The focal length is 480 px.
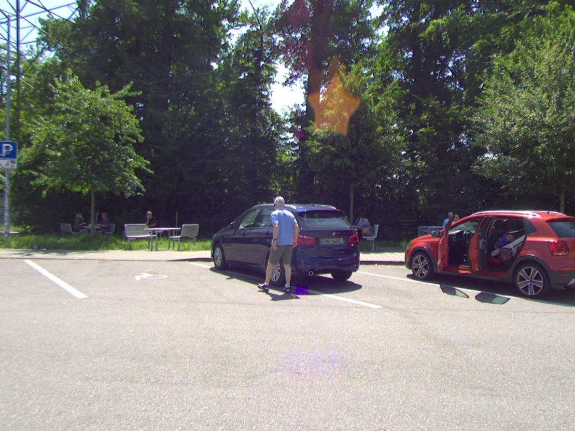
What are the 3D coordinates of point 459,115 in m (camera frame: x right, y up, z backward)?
(9.04, 5.08, -24.86)

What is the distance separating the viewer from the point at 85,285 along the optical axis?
915cm

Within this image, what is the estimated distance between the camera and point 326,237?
9.15m

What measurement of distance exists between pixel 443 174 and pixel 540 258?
1734 cm

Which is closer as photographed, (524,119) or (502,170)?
(524,119)

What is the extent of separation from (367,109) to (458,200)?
868 centimetres

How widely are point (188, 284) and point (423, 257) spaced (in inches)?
200

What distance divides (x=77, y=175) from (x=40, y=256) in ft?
17.3

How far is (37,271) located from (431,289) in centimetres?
882

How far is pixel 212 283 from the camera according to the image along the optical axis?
944cm

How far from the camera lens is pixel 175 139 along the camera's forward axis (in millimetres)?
26432

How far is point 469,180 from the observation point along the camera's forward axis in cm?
2409

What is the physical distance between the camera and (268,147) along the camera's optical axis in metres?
27.3

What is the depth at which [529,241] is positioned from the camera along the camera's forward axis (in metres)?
8.30

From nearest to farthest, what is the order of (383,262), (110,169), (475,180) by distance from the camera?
(383,262)
(110,169)
(475,180)

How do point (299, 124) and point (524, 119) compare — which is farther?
point (299, 124)

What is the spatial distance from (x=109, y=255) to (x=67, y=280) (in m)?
4.89

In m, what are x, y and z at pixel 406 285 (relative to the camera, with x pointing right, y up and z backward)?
(2.34, -1.31, -9.37)

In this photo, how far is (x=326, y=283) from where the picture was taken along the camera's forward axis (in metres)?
9.58

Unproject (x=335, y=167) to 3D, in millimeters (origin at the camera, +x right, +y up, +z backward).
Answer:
(1842, 1777, -18398)

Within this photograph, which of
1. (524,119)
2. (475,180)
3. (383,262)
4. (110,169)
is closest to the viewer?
(383,262)

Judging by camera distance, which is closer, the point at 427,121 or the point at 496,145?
the point at 496,145

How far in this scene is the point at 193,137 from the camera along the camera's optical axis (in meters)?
26.8
